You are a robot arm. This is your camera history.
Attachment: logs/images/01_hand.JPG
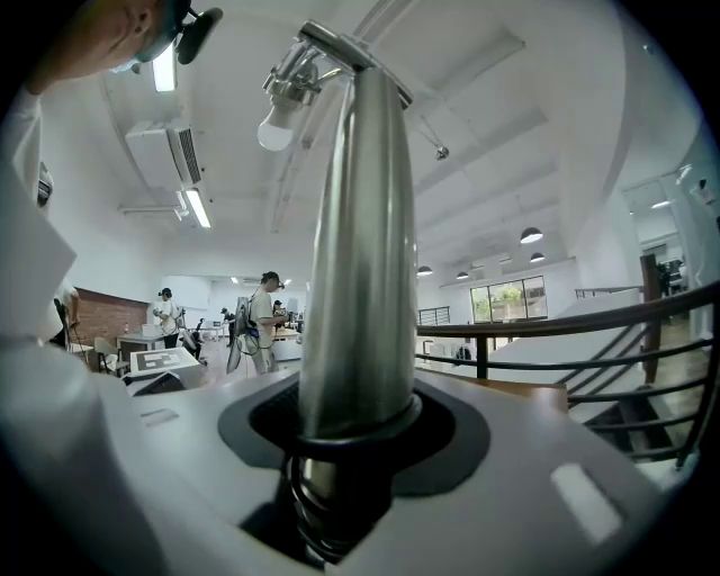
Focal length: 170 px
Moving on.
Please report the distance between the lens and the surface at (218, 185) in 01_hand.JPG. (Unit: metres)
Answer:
2.13
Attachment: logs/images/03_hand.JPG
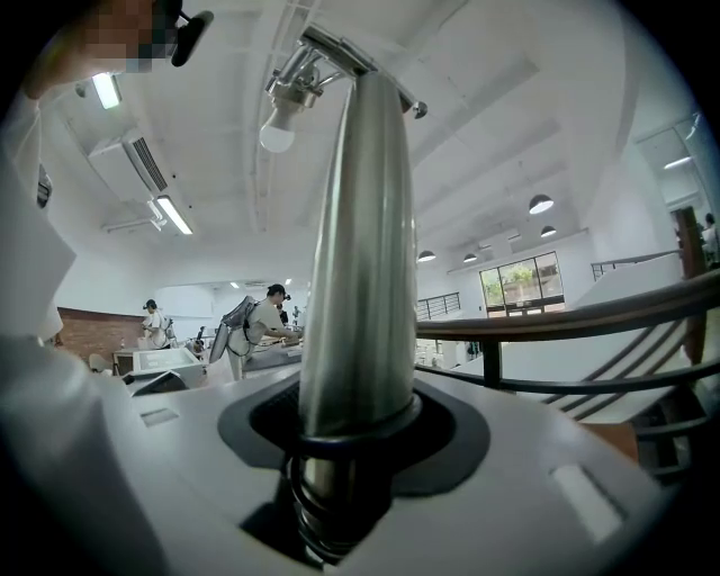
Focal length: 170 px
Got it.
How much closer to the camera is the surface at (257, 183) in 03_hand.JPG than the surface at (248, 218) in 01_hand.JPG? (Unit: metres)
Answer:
1.04
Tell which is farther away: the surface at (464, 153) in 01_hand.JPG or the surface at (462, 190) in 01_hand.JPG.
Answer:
surface at (462, 190) in 01_hand.JPG
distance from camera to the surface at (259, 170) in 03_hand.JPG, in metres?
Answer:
2.02
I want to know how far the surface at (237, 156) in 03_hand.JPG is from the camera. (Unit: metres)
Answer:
1.74
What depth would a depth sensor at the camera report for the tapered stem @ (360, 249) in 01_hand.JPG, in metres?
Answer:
0.07
